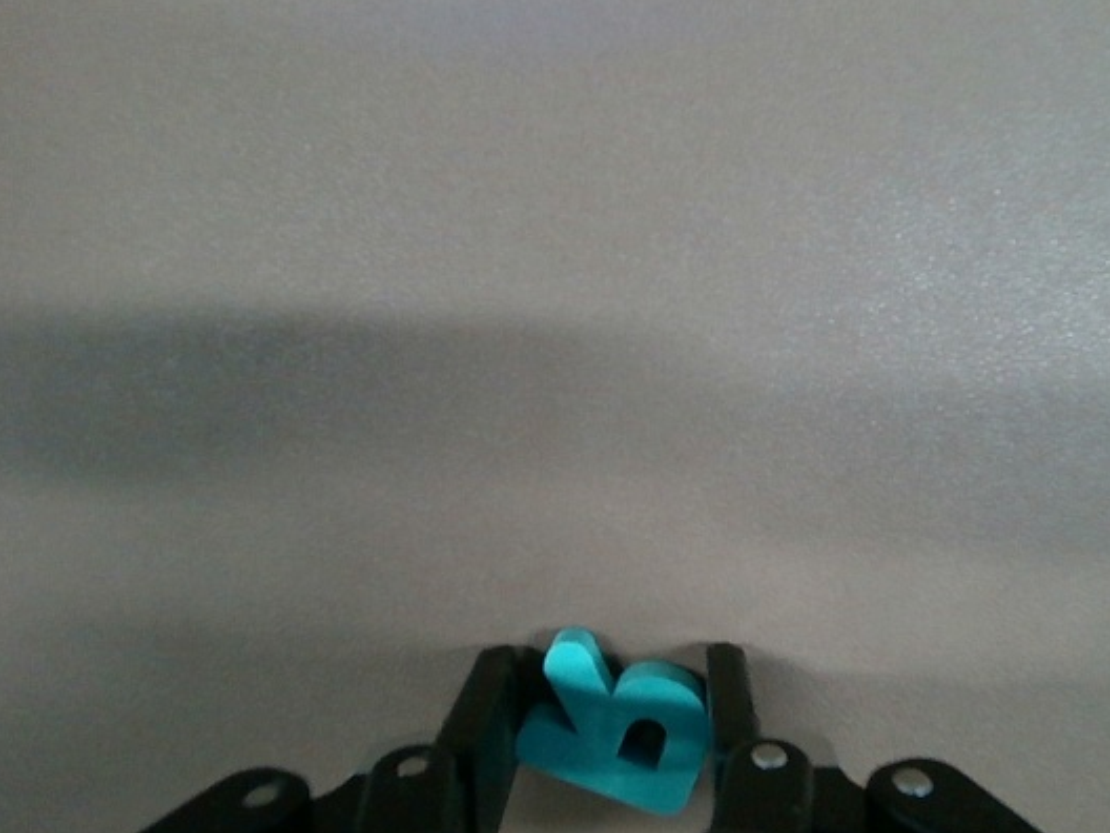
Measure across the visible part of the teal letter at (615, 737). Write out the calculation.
True span ≈ 2.5 cm
Opposite edges: (595, 791), (644, 661)
Span in the image = √((644 − 595)² + (791 − 661)²) = 139 px
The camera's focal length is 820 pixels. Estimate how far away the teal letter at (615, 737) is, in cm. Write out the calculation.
Depth = focal length × true span / span in the image = 820 × 2.5 / 139 = 14.7 cm
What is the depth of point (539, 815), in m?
0.161
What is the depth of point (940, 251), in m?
0.154
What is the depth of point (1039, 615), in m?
0.158
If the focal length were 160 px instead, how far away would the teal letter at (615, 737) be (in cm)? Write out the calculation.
Depth = focal length × true span / span in the image = 160 × 2.5 / 139 = 2.9 cm
